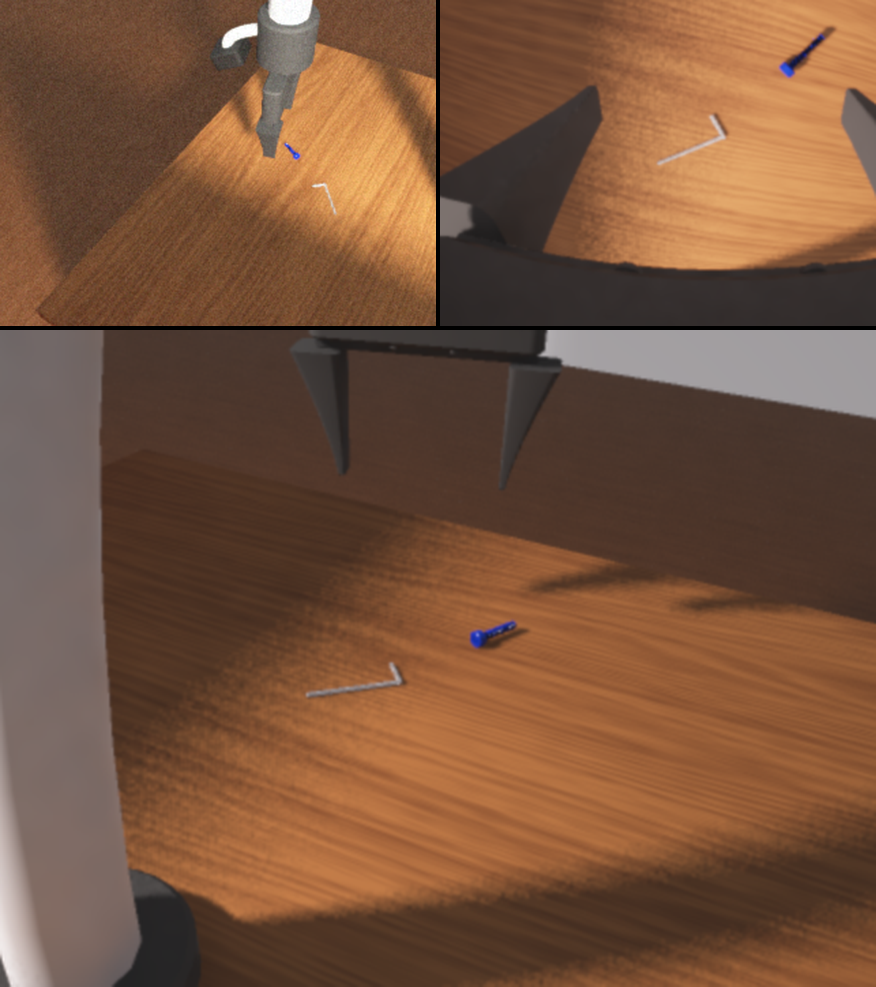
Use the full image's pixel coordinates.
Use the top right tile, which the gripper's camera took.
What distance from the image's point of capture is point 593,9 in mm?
215

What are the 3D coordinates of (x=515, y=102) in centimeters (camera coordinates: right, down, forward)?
(-12.0, -4.4, 27.0)

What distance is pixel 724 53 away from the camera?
22.0 centimetres

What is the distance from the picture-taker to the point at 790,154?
0.857ft

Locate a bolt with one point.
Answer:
(800,57)

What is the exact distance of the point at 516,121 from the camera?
0.28 metres

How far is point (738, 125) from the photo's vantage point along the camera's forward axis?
0.25m

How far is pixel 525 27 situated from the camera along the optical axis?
23.0cm

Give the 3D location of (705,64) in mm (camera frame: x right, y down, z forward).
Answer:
(32, -67, 227)

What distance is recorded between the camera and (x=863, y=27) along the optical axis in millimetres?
192

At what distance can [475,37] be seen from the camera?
0.791ft

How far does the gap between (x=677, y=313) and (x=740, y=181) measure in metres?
0.24

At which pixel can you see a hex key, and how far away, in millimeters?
(699, 146), 264 millimeters
